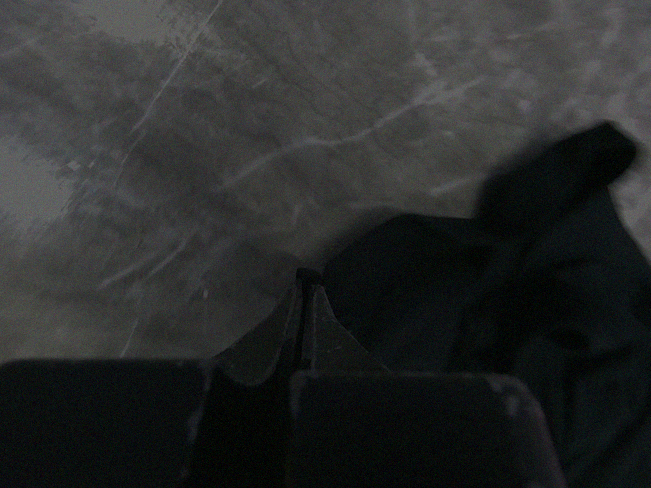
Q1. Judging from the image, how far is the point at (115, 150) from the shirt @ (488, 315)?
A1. Best guess: 203 millimeters.

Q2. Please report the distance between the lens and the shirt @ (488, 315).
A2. 228 millimeters.

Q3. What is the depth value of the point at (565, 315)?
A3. Its depth is about 220 millimeters.

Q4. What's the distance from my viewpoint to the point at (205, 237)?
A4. 157 millimeters.

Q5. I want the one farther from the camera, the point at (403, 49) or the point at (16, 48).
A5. It's the point at (403, 49).

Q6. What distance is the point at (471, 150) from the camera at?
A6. Depth: 196 millimeters.

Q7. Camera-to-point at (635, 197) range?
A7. About 268 millimeters from the camera.

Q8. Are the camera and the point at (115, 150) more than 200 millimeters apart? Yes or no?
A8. No

